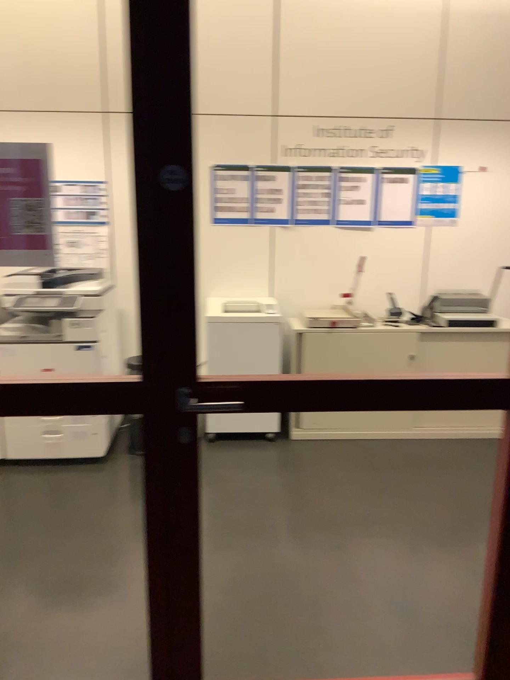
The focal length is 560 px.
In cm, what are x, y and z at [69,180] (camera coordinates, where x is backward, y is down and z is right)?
(-372, -101, -122)

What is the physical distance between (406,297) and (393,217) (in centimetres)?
60

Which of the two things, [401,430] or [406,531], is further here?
[401,430]

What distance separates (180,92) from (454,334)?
2.97 m

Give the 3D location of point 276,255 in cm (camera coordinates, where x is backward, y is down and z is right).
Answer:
(-407, -56, 16)

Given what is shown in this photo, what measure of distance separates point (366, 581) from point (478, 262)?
104 inches

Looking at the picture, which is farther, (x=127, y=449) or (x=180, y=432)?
(x=127, y=449)

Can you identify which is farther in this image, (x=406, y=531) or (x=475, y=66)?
(x=475, y=66)

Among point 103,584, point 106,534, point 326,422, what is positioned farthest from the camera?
point 326,422

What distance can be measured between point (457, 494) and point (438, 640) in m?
1.17

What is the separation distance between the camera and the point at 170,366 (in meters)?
1.46

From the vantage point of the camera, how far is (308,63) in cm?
380

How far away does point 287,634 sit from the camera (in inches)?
82.1

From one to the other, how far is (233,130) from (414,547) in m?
2.83

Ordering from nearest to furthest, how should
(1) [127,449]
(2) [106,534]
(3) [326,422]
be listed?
1. (2) [106,534]
2. (1) [127,449]
3. (3) [326,422]

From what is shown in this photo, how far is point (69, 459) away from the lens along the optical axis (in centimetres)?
346

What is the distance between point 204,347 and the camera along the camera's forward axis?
3.70 m

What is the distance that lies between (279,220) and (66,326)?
1.64m

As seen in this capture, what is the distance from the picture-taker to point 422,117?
393cm

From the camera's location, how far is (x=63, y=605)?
2.21m

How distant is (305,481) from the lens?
328cm

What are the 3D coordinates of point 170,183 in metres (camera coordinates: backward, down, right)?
(-1.37, -0.36, -0.20)

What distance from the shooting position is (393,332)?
3793mm
